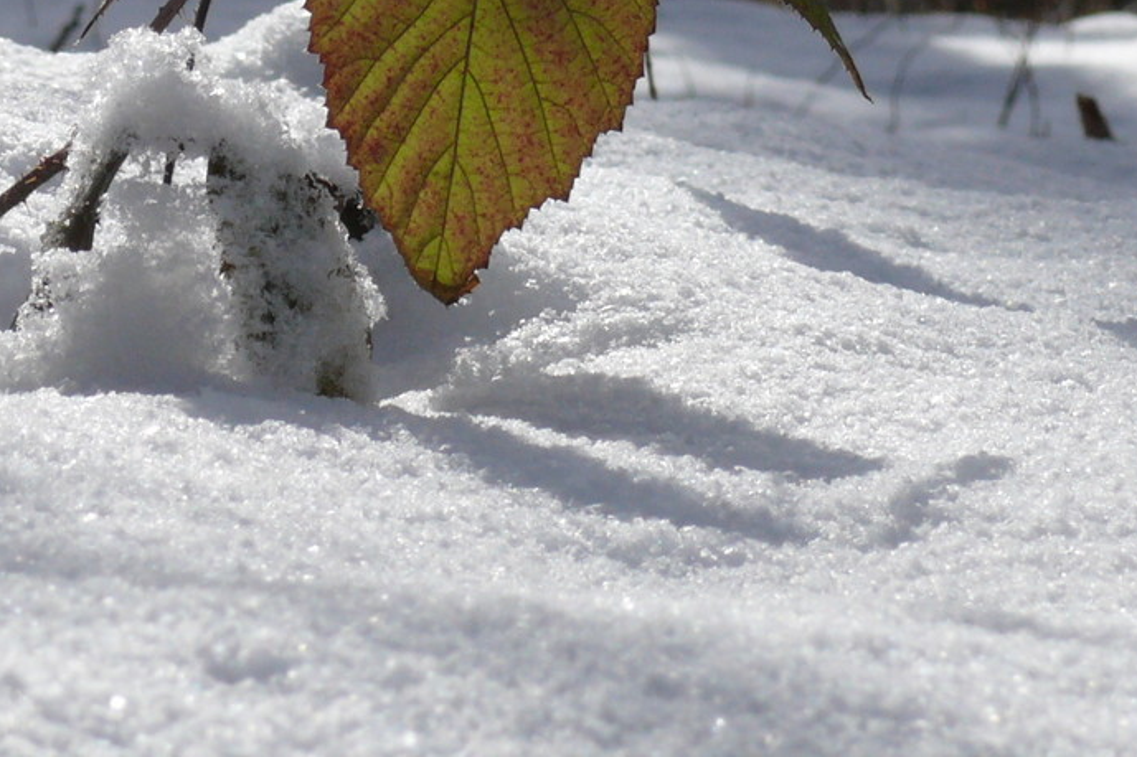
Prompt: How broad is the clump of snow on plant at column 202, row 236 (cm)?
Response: 5.2 cm

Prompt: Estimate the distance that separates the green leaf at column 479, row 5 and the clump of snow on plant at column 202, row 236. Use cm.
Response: 6.1 cm

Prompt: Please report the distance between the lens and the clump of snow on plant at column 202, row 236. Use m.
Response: 0.370 m

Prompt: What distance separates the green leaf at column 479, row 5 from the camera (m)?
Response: 0.337 m

